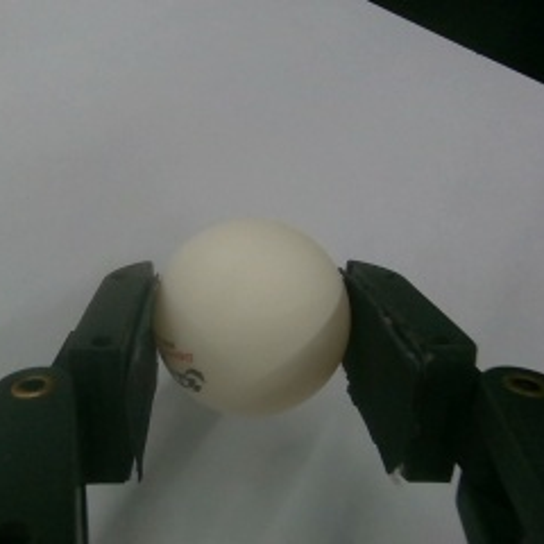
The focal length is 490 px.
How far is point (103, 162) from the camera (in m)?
0.177
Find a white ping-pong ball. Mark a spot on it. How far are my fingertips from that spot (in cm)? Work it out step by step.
Where the fingertips would meet: pixel (244, 304), depth ≈ 11.4 cm
White ping-pong ball: pixel (250, 313), depth ≈ 7.2 cm
Ahead = object depth − fingertip depth = 7.2 − 11.4 = -4.2 cm
Right of the fingertips ≈ -0.3 cm
Down from the fingertips ≈ -0.1 cm
Straight-line distance = √(ahead² + right² + down²) = √((-4.2)² + (-0.3)² + (-0.1)²) = 4.2 cm
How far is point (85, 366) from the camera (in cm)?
7.1
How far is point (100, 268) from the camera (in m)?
0.151
